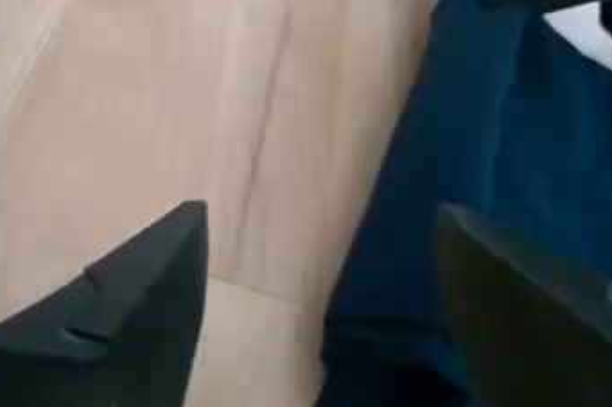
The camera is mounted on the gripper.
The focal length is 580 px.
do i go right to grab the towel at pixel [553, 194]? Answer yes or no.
yes
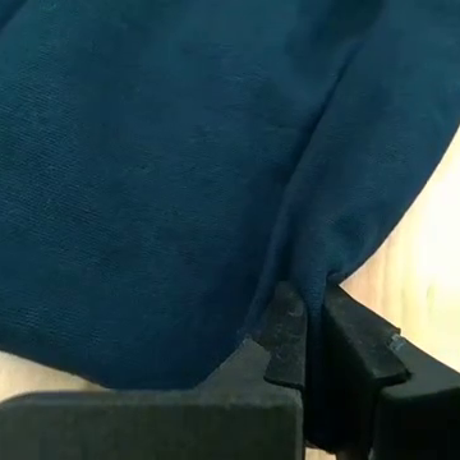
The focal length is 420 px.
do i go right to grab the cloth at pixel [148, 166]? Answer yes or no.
no
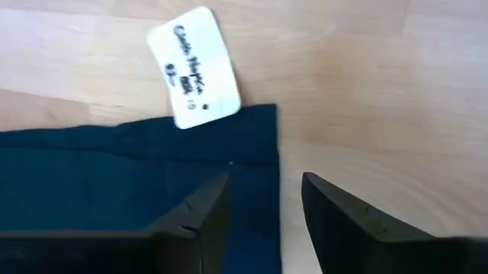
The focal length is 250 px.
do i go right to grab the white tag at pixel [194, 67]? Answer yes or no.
no
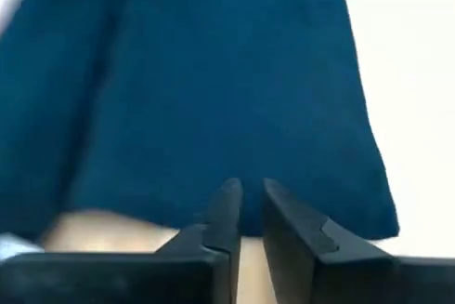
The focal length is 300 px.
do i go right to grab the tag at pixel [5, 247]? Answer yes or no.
no
